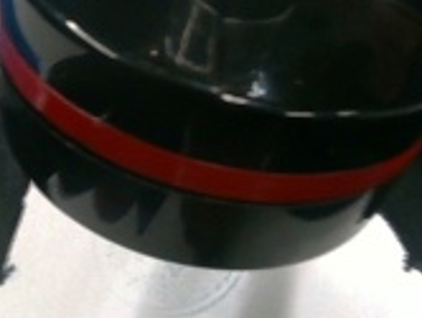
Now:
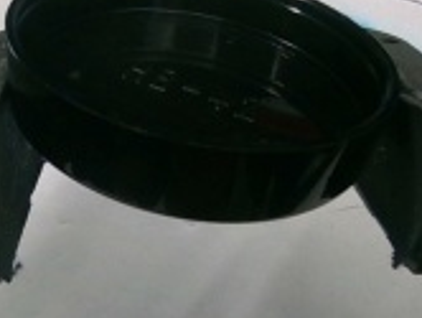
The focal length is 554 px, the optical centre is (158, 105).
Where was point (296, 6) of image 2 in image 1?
moved
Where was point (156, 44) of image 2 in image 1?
moved
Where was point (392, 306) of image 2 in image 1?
out of view
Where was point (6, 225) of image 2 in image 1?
on the gripper
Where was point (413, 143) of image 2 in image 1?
on the gripper
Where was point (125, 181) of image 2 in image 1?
on the gripper
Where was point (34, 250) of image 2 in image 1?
out of view
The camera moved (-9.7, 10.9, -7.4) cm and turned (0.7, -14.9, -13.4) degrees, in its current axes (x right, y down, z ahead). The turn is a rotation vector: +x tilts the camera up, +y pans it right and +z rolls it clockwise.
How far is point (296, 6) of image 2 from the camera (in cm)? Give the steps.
Match in image 1: it moved, so can't triangulate
Depth ≈ 11.2 cm
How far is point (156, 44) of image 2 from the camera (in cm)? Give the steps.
Match in image 1: it moved, so can't triangulate
Depth ≈ 11.7 cm
